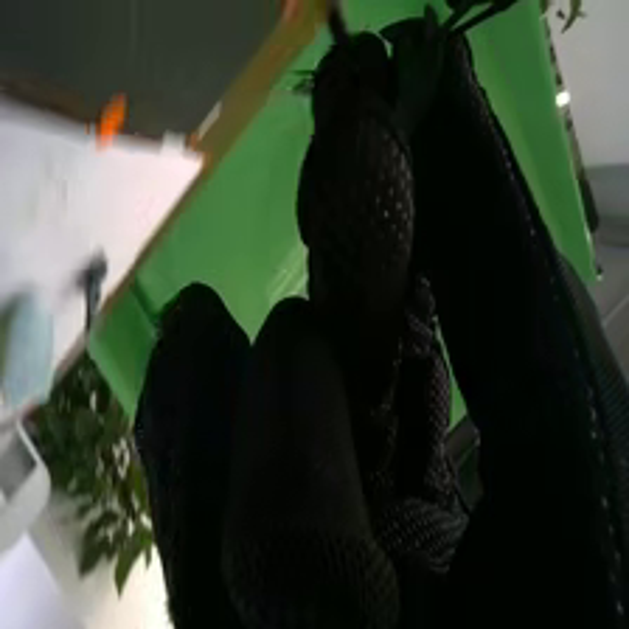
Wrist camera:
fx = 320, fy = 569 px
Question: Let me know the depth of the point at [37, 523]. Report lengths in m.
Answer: 2.28

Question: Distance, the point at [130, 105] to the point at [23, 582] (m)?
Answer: 3.03

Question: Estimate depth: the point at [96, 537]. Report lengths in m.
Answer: 2.55

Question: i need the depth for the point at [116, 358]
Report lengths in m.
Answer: 1.30

